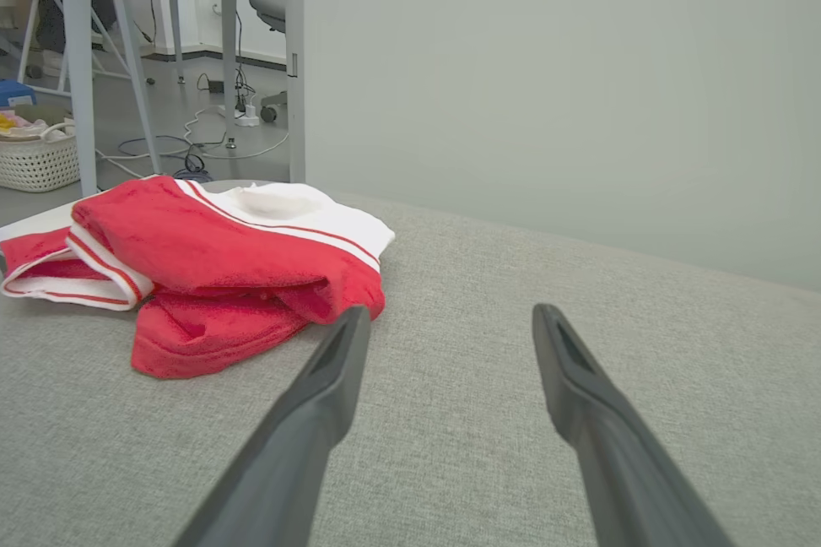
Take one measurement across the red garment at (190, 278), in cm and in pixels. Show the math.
Actual size ≈ 23.5 cm
Endpoints: (11, 268), (380, 289)
Size in pixels = √((380 - 11)² + (289 - 268)²) = 370 px
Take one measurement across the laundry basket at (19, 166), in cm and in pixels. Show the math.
Actual size ≈ 12.9 cm
Endpoints: (15, 140), (24, 191)
Size in pixels = √((24 - 15)² + (191 - 140)²) = 52 px
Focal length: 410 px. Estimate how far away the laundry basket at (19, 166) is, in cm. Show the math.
Distance = focal length · actual size / size in pixels = 410 · 12.9 / 52 = 101.7 cm
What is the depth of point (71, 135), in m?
1.052
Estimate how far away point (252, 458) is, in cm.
6.5
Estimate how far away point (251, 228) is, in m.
0.263
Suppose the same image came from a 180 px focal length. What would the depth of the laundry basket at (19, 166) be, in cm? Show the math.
Distance = focal length · actual size / size in pixels = 180 · 12.9 / 52 = 44.7 cm
